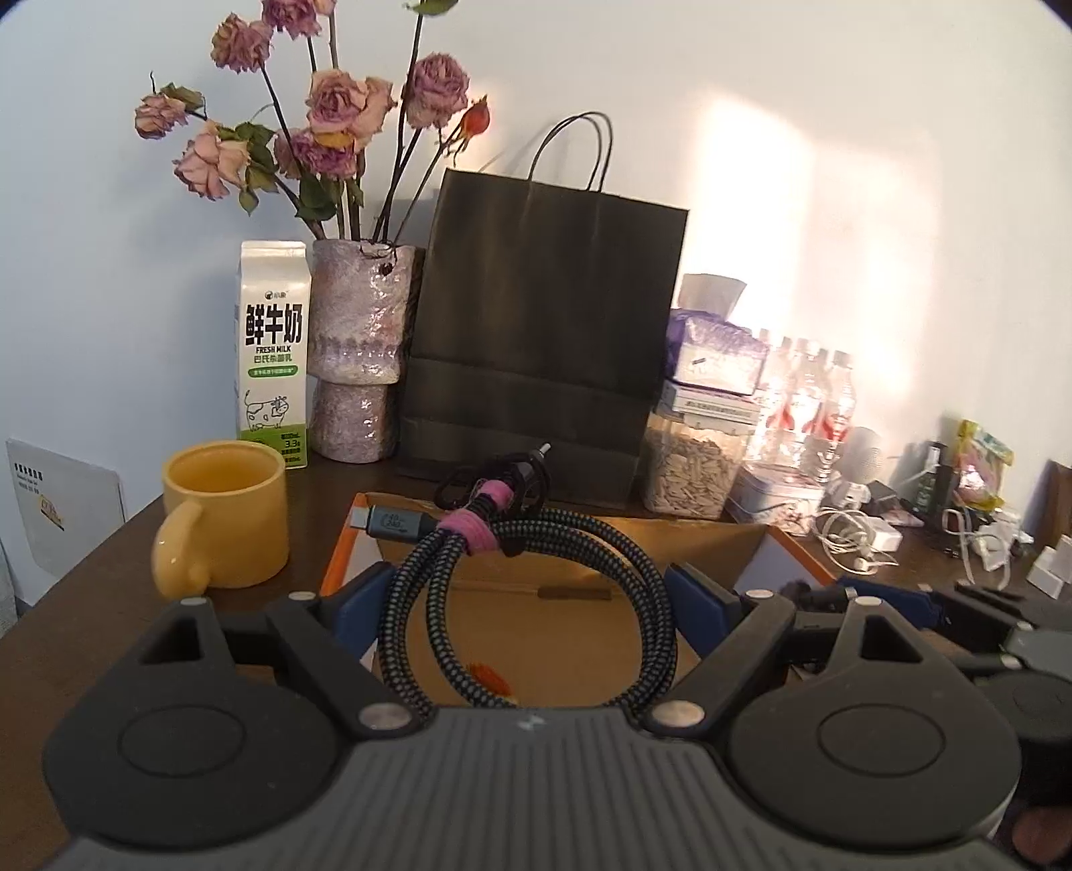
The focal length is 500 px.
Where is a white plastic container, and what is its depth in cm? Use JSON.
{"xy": [779, 497], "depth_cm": 52.5}
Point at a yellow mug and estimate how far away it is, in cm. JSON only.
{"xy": [221, 533], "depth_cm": 27.7}
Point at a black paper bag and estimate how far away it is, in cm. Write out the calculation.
Location: (549, 289)
Edge pixels: (417, 310), (663, 353)
Size in the image = sqrt((663 - 417)^2 + (353 - 310)^2) = 250 px
True size: about 25.3 cm
Depth = focal length * true size / size in the image = 500 * 25.3 / 250 = 50.6 cm
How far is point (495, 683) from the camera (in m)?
0.263
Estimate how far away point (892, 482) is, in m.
0.678
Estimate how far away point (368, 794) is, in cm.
4.3
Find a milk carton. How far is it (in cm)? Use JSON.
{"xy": [273, 273], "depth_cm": 41.3}
